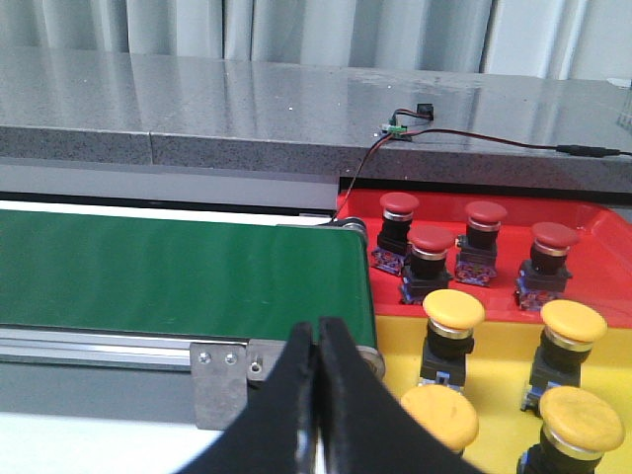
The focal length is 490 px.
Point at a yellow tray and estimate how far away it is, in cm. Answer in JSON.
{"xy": [499, 362], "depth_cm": 37.8}
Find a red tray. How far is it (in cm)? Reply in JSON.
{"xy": [599, 261], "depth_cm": 52.6}
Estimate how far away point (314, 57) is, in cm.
112.1
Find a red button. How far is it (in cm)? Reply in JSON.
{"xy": [427, 237], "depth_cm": 39.3}
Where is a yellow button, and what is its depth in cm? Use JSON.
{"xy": [439, 409], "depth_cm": 23.9}
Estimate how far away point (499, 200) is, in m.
0.590
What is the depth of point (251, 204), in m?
0.610
